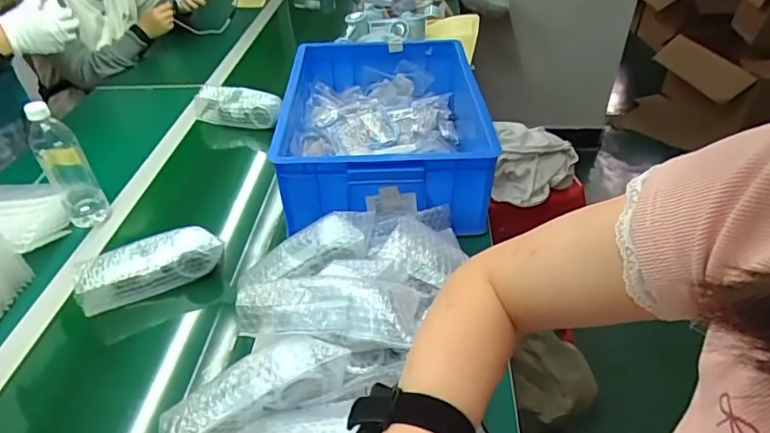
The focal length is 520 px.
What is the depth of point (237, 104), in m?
1.13
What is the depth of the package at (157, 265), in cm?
77.8
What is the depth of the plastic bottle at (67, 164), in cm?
85.4
